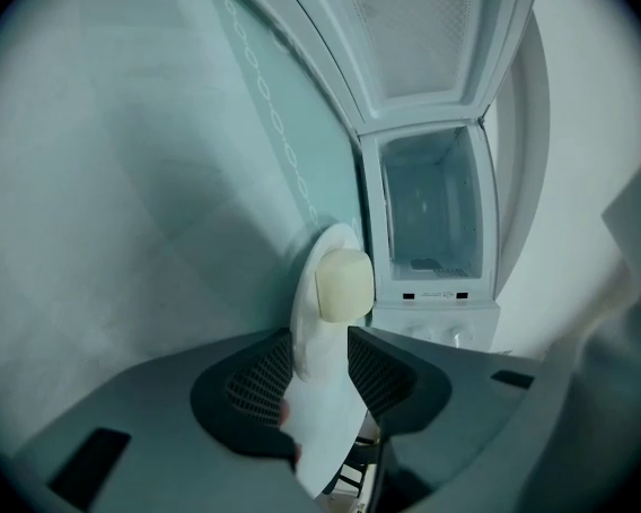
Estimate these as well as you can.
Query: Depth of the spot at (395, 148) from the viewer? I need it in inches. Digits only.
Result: 13.7
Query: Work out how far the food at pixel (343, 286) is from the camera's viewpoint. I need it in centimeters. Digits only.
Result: 13.9
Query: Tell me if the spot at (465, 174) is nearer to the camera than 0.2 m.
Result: no
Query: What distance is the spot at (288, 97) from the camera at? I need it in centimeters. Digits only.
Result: 11.2
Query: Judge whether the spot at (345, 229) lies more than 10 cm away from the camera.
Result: yes
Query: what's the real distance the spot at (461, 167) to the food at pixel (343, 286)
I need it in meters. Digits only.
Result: 0.391
